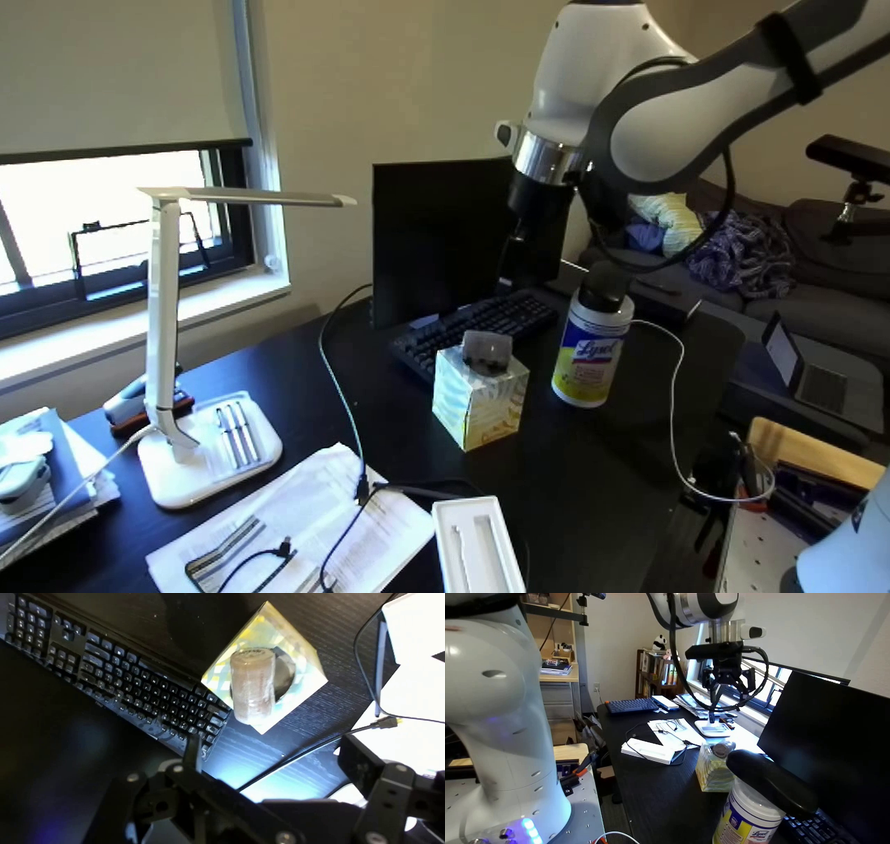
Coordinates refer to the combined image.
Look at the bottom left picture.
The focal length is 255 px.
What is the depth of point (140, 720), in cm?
49.5
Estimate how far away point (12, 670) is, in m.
0.383
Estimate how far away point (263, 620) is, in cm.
28.2
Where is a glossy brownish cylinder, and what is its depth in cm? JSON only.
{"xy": [252, 685], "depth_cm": 28.4}
